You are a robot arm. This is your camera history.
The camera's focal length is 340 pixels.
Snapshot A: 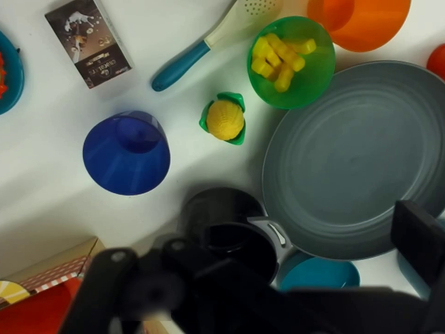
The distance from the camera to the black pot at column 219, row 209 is 0.355 metres.
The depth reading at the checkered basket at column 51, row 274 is 0.356 metres.
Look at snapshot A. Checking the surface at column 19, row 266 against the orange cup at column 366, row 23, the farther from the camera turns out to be the surface at column 19, row 266.
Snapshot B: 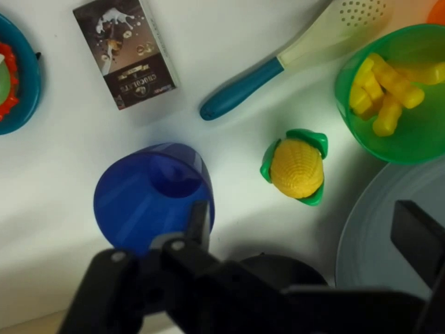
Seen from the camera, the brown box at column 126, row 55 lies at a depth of 0.247 metres.
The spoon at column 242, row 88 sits 0.258 metres from the camera.
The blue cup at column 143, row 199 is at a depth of 0.278 metres.
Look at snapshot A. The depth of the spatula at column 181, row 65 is 0.351 metres.
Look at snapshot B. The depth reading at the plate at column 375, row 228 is 0.292 metres.
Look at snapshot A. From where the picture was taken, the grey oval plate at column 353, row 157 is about 0.418 metres away.
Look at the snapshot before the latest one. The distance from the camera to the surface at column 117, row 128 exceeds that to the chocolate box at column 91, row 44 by 0.050 metres.
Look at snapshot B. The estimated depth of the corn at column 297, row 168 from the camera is 0.212 metres.
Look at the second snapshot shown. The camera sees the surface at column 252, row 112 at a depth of 0.274 metres.
